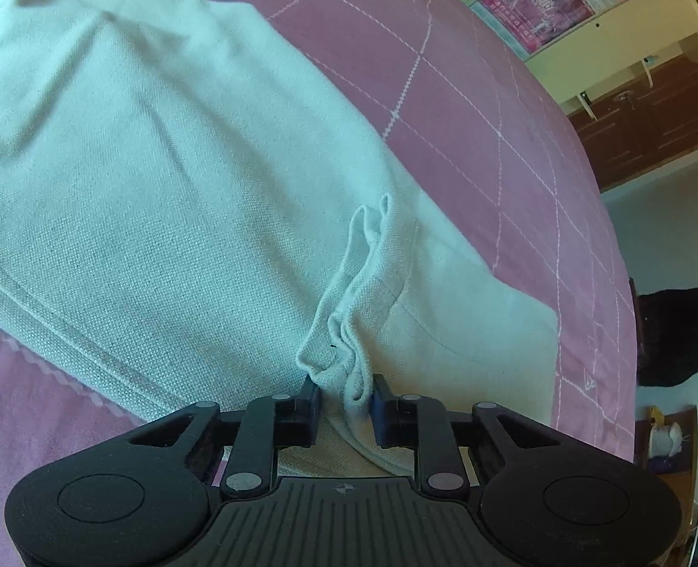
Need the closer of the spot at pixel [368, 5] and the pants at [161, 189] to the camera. The pants at [161, 189], it seems.
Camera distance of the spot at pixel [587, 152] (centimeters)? 204.5 cm or so.
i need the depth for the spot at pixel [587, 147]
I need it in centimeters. 200.3 cm or so.
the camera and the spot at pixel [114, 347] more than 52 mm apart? Yes
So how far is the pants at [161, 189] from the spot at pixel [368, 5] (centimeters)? 35.9 cm
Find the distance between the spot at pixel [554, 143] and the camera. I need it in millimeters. Around 577 mm.
